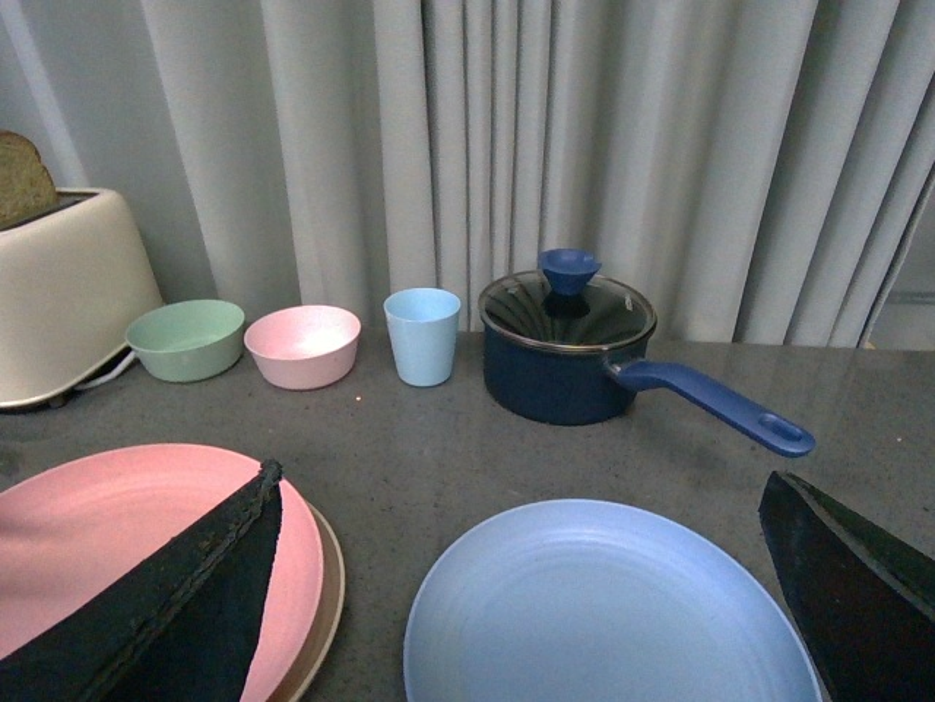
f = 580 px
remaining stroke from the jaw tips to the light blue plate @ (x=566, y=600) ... 17 cm
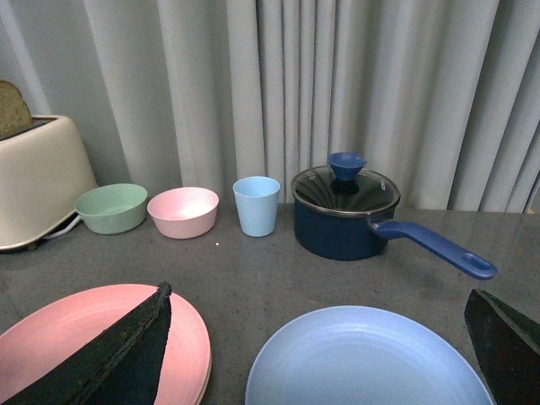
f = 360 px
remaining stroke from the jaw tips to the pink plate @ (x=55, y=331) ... 21 cm
